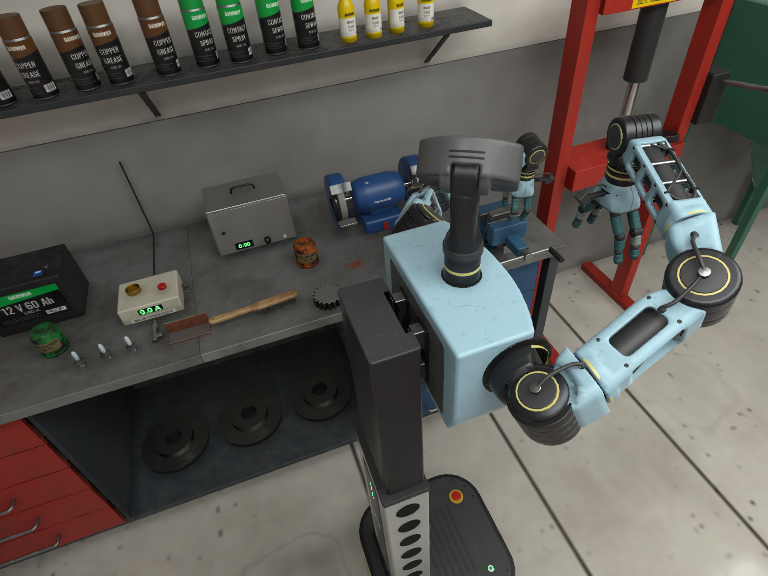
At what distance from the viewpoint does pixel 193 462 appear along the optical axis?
198.0 centimetres

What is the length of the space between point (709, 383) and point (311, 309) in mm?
1899

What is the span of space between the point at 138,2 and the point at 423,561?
5.426 ft

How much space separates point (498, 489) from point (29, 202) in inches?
78.36

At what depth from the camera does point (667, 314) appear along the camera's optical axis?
0.677 meters

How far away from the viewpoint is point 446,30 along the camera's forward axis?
156.8cm

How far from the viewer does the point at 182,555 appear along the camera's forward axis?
186.8 centimetres

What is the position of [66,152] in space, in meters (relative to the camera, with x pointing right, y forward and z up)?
(-1.024, 1.599, 0.437)

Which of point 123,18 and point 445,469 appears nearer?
point 123,18

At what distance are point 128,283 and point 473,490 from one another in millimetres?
1338

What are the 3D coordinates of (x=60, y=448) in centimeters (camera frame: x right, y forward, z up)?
(-97.5, 149.4, -48.4)

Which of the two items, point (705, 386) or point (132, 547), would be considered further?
point (705, 386)

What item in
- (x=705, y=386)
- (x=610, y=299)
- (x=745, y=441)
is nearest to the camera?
(x=745, y=441)

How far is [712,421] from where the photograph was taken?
211.9 centimetres

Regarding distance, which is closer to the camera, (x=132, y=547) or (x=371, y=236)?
(x=371, y=236)

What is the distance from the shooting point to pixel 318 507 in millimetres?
1965

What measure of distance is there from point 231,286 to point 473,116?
46.73 inches

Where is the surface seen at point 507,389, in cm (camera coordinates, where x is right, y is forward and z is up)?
(18.0, 72.1, -14.8)

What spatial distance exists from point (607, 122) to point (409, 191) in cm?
149.8

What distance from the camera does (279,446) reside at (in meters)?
2.014

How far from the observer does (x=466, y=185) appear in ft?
2.269

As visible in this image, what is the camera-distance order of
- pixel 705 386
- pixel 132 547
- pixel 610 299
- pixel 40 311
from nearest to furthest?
pixel 40 311, pixel 132 547, pixel 705 386, pixel 610 299

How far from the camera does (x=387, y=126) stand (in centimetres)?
192.8
